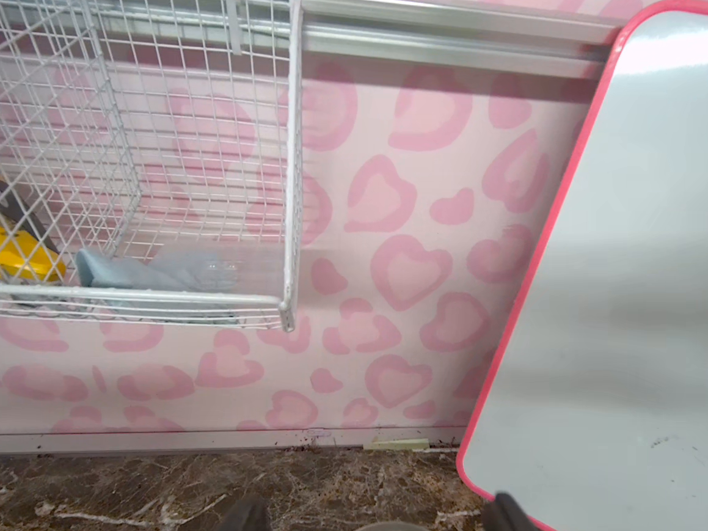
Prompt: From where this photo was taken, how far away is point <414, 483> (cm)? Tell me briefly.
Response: The range from the camera to point <414, 483> is 40.7cm.

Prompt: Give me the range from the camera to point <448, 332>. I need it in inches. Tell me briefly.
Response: Point <448, 332> is at a depth of 16.3in.

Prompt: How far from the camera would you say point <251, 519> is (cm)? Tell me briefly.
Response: From the viewpoint of this photo, point <251, 519> is 8.3cm away.

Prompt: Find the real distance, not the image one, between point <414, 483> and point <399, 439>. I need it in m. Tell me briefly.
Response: The direct distance between point <414, 483> and point <399, 439> works out to 0.048m.

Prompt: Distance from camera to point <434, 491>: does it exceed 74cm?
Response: Nope.

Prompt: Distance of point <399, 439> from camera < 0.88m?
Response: Yep.

